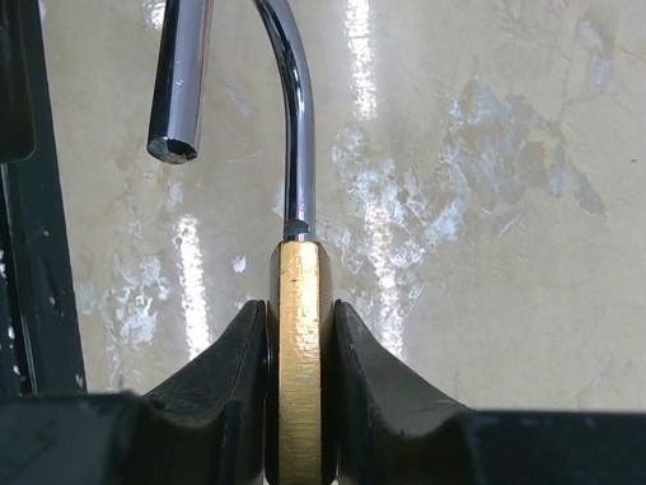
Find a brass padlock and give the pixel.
<299, 359>
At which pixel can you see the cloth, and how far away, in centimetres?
No cloth in this image
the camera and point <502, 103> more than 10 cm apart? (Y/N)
Y
